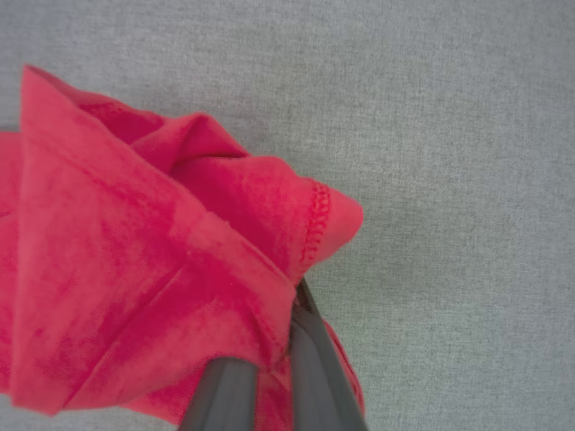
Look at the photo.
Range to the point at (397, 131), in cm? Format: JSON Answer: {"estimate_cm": 15.6}
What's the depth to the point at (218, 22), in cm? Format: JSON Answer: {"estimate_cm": 15.1}
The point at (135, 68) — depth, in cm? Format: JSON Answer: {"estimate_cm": 14.4}
